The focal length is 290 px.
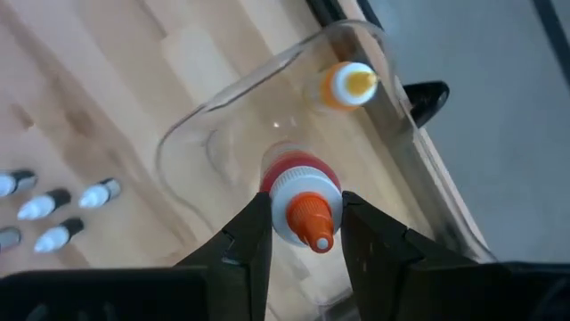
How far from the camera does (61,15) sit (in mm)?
252

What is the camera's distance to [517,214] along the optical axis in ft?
4.251

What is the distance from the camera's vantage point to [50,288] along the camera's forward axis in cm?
3.5

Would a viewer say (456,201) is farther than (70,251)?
Yes

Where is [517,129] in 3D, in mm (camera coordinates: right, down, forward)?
(1013, -129, 1238)

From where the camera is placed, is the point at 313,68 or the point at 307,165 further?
the point at 313,68

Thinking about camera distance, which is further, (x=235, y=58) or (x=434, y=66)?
(x=434, y=66)

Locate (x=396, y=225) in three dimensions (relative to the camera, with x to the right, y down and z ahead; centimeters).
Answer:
(3.1, 1.8, 7.9)

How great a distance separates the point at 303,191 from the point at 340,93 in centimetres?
10.8

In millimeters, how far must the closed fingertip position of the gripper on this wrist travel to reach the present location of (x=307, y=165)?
16

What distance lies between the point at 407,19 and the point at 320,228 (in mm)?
1282

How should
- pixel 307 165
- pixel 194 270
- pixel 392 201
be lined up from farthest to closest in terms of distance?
1. pixel 392 201
2. pixel 307 165
3. pixel 194 270

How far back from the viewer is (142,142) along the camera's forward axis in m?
0.273

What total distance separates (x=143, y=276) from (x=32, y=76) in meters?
0.316

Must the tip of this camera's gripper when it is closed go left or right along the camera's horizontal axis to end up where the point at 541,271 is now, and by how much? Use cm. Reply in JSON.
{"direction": "right", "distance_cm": 2.2}

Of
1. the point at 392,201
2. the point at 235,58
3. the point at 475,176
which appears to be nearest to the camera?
the point at 235,58

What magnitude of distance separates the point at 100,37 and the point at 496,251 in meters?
1.644

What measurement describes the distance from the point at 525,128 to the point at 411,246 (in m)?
1.566

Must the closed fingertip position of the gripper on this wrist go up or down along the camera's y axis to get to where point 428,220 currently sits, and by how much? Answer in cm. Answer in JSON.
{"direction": "down", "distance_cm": 4.8}

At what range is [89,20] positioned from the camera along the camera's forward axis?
0.837 feet

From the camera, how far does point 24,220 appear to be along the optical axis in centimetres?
27.1

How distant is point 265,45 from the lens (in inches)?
10.75

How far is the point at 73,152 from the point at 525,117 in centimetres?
158.2

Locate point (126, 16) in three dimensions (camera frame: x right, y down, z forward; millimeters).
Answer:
(-141, -128, 258)

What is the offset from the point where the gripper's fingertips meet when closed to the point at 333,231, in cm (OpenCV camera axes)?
(0.7, 0.6, -1.0)

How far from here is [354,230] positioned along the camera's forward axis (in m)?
0.093

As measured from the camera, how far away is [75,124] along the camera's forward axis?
10.42 inches
